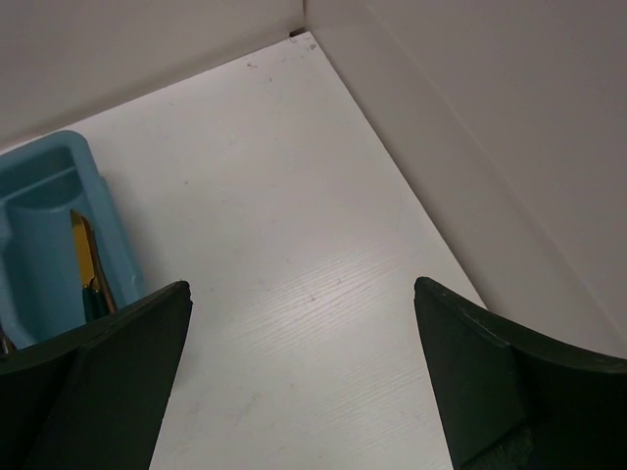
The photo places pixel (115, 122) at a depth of 22 inches.
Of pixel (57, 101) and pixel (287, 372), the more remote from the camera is pixel (57, 101).
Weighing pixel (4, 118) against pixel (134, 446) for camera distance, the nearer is pixel (134, 446).
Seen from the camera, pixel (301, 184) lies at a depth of 20 inches.
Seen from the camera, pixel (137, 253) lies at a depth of 19 inches.
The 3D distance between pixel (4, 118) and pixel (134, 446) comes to 24 inches.
